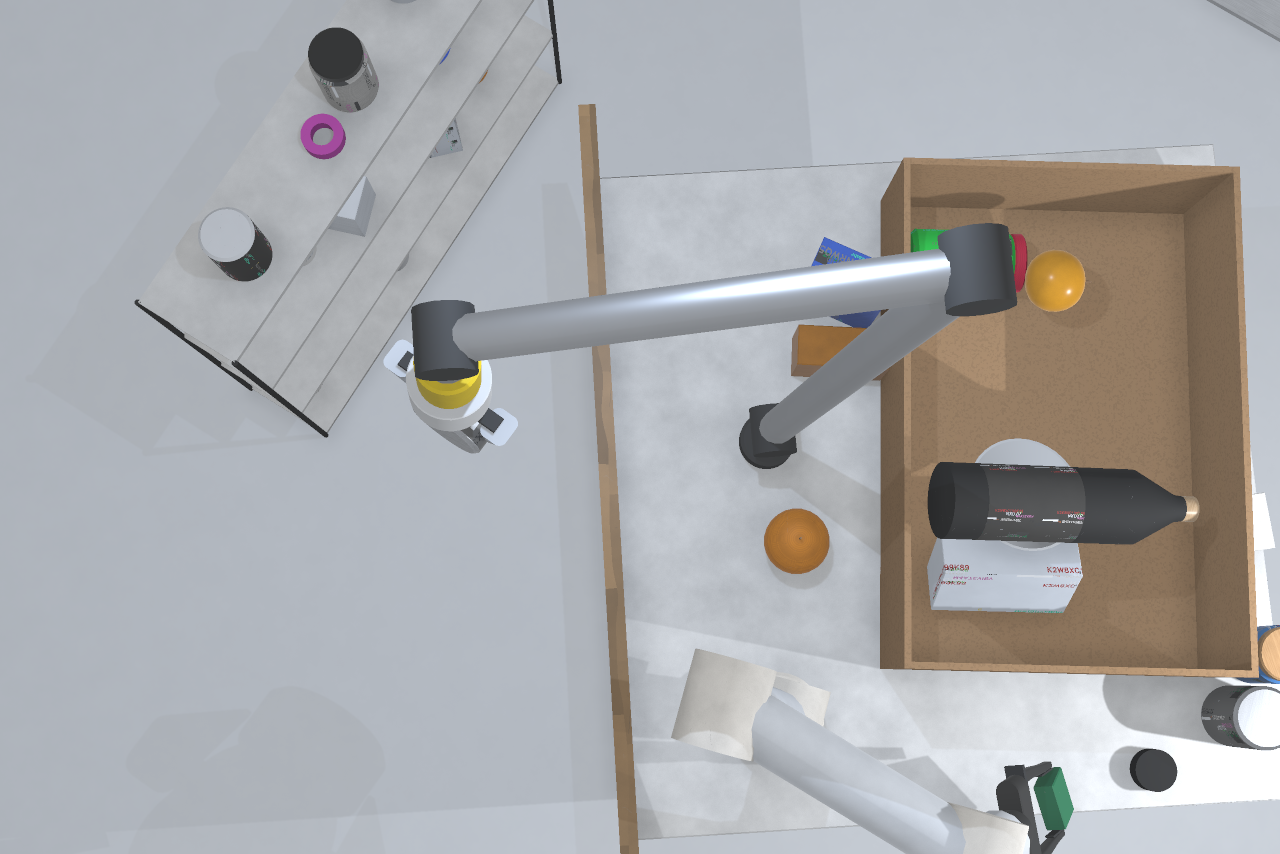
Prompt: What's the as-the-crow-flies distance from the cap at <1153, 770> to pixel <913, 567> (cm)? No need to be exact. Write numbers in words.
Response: Thirty-seven centimetres.

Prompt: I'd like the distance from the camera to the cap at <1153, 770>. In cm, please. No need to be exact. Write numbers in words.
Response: One hundred eighty-seven centimetres.

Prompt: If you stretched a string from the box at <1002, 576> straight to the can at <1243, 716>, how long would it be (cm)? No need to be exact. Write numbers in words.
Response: Thirty-two centimetres.

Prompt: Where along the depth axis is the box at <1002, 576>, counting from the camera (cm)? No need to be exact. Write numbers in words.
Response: One hundred eighty-one centimetres.

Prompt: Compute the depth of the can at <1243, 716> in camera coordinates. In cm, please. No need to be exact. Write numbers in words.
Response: One hundred seventy-nine centimetres.

